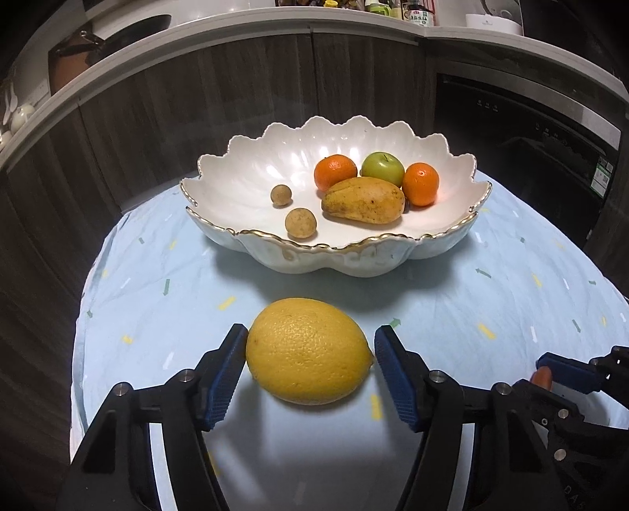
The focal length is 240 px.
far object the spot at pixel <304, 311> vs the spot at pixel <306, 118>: The spot at pixel <306, 118>
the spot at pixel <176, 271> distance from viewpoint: 197 millimetres
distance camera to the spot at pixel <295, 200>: 256 millimetres
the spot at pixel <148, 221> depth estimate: 270 millimetres
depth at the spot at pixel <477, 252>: 187 millimetres
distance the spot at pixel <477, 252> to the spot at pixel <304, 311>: 180 millimetres
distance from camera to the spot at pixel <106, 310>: 164 millimetres
